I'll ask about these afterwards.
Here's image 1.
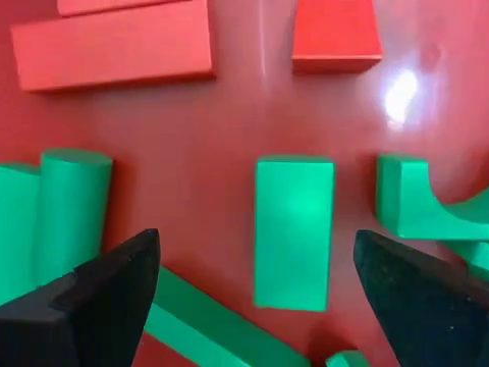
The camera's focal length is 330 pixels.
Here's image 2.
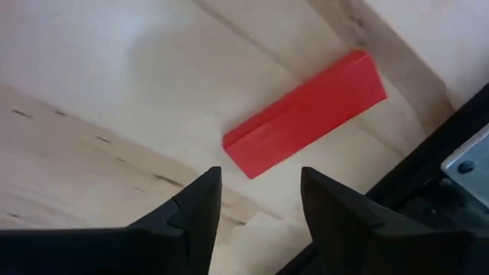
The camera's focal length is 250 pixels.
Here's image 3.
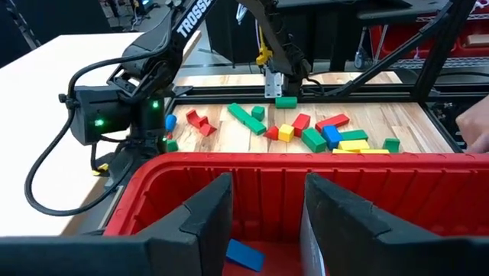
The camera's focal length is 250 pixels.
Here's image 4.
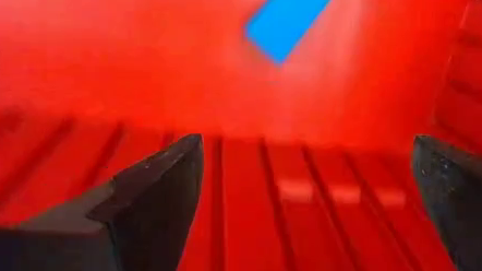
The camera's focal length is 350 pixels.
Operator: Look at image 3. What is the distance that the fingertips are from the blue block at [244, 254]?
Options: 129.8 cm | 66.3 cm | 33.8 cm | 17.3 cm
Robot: 33.8 cm
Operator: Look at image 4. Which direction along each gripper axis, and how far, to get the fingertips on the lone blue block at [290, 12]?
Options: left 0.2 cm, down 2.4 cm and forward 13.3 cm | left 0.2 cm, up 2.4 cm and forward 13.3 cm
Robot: left 0.2 cm, up 2.4 cm and forward 13.3 cm
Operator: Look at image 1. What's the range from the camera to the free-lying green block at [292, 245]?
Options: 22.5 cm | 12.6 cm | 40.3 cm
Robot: 12.6 cm
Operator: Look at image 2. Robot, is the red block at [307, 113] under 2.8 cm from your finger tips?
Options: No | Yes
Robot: No
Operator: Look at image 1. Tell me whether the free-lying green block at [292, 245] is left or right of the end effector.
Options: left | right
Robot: right
